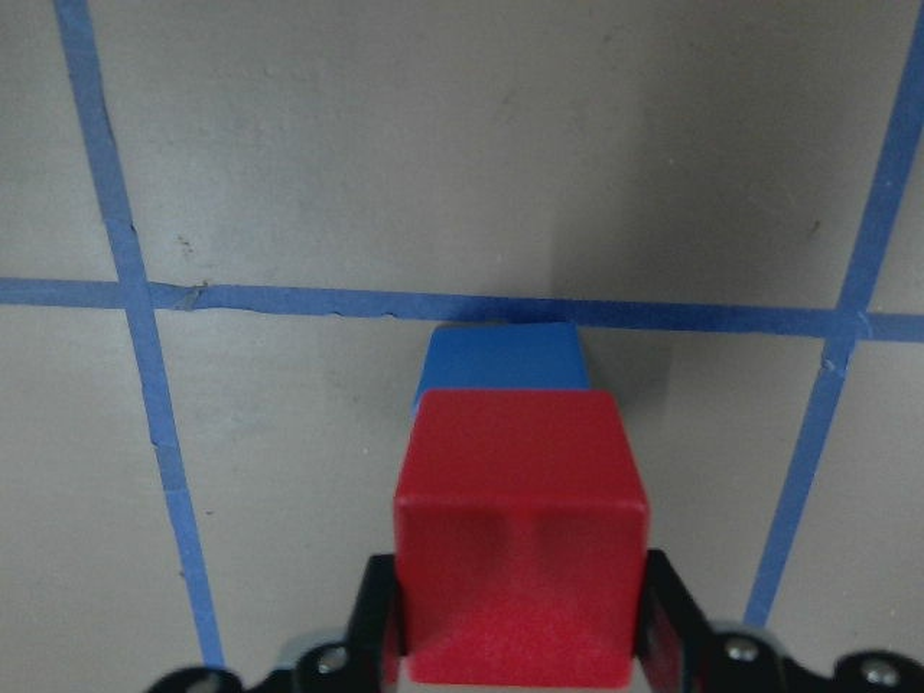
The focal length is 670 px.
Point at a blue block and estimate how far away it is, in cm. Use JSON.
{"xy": [506, 357], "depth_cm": 20.3}
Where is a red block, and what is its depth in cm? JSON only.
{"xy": [521, 506], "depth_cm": 13.2}
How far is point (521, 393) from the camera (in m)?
0.167
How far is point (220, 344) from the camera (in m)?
0.235
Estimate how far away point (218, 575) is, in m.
0.286
